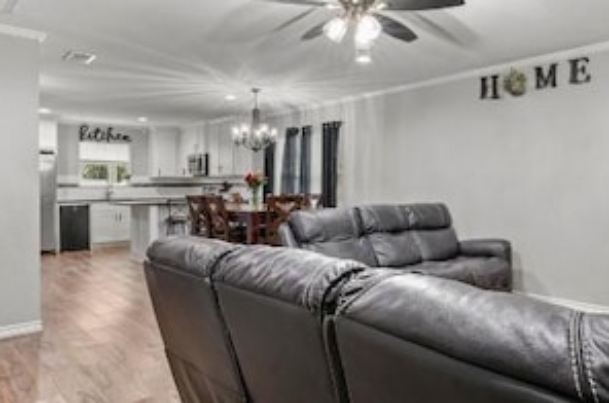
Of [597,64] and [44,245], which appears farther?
[44,245]

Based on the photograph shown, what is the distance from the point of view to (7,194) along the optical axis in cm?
459

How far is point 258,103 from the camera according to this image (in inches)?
324

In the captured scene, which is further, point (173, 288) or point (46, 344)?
point (46, 344)

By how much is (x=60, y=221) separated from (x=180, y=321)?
27.1 feet

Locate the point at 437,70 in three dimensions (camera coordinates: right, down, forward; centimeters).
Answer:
(147, -142, 550)

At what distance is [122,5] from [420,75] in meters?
3.12

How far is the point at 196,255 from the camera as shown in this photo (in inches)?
73.6

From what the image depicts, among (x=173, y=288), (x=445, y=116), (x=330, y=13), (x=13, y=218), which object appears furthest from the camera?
(x=445, y=116)

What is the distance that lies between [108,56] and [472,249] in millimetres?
3959

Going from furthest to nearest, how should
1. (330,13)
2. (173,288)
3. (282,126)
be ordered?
(282,126)
(330,13)
(173,288)

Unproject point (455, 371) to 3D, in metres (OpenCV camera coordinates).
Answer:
(0.25, 0.28, 0.82)

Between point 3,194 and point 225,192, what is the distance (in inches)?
214

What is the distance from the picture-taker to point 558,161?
461 centimetres

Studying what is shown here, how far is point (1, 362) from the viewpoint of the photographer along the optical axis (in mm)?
3930

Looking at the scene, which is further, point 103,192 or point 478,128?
point 103,192

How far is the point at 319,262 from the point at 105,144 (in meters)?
11.3

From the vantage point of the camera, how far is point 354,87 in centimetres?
659

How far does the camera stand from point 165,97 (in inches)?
313

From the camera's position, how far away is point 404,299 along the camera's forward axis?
3.28 ft

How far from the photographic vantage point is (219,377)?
1.95 m

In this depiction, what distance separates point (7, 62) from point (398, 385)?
14.9 feet

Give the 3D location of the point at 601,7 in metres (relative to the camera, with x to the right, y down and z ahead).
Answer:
(2.10, -1.37, 3.35)
